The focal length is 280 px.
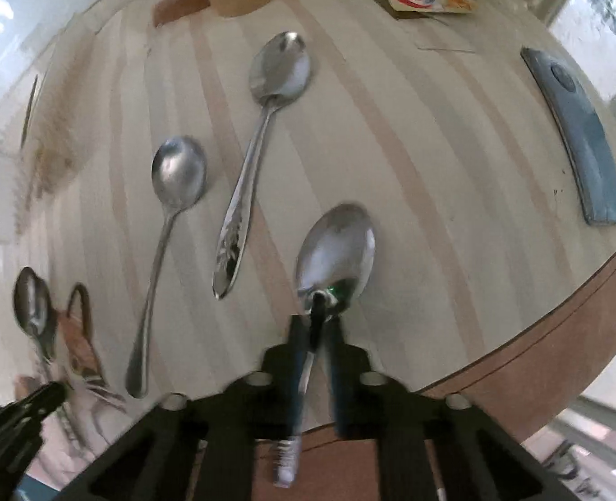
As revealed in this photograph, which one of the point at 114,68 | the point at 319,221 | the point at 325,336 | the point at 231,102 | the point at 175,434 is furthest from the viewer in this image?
the point at 114,68

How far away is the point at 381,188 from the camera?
0.429 ft

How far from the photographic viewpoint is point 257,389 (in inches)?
2.62

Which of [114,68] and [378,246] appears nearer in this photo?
[378,246]

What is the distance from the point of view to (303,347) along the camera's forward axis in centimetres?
8.7

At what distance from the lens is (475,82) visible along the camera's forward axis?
0.134 m

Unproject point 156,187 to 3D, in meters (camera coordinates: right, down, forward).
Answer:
(-0.084, -0.035, 0.135)

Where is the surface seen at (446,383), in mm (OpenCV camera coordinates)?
(69, 66, 115)

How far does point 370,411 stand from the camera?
0.061 meters

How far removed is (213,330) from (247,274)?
3.4cm

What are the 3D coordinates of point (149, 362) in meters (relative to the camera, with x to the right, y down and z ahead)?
(-0.092, 0.064, 0.132)

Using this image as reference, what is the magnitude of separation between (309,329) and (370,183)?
2.99 inches

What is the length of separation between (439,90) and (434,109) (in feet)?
0.056

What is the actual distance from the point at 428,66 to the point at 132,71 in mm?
233

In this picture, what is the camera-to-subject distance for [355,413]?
0.061 metres

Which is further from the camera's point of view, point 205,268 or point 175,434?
point 205,268

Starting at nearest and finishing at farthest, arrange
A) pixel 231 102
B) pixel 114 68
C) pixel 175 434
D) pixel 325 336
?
pixel 175 434
pixel 325 336
pixel 231 102
pixel 114 68

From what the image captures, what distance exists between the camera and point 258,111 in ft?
0.475

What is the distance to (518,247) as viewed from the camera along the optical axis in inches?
4.68

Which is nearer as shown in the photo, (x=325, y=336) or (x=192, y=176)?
(x=325, y=336)

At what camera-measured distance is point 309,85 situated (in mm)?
144

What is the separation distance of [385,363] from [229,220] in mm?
103

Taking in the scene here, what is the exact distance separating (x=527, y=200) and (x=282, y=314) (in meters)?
0.150
